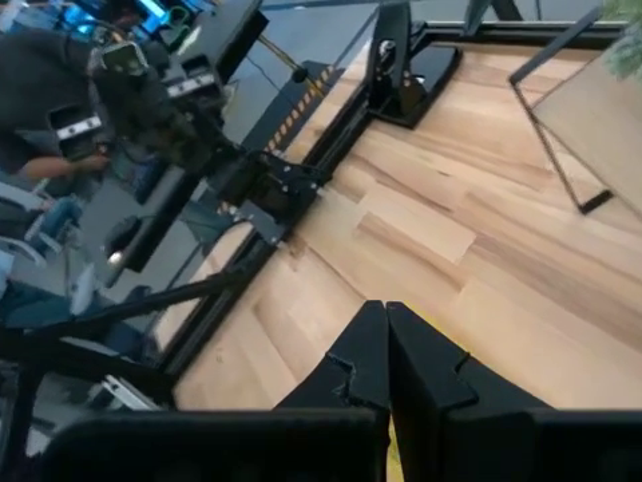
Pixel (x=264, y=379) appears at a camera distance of 603 mm.
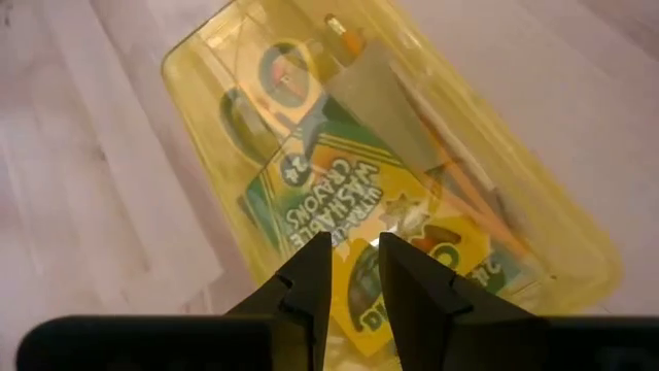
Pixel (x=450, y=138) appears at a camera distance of 185 mm.
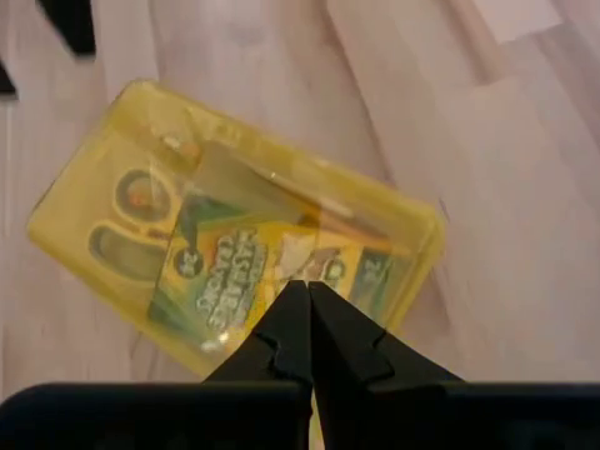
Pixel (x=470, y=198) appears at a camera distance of 250 mm.
